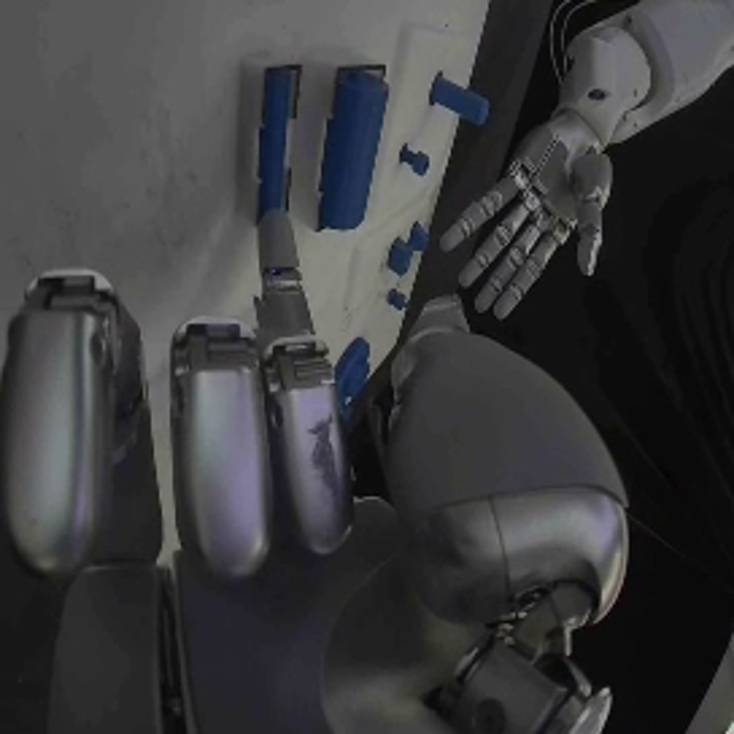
Prompt: Estimate, in the real 3D scene, the distance from pixel (76,20) to pixel (249,147).
a: 9 centimeters
b: 4 centimeters
Response: a

Prompt: Checking: how far is pixel (646,222) from my camera right now?
a: 120 centimeters
b: 17 centimeters
c: 33 centimeters
d: 63 centimeters
Response: d

Prompt: Work out how far pixel (144,203) is from the camera's viewpoint.
a: 12 centimeters
b: 3 centimeters
c: 6 centimeters
Response: a

Prompt: So how much further back is pixel (249,147) than pixel (60,109), then?
a: 11 centimeters
b: 7 centimeters
Response: b

Prompt: Checking: how far is pixel (111,39) from my camera right now?
a: 6 centimeters
b: 8 centimeters
c: 3 centimeters
d: 4 centimeters
Response: b

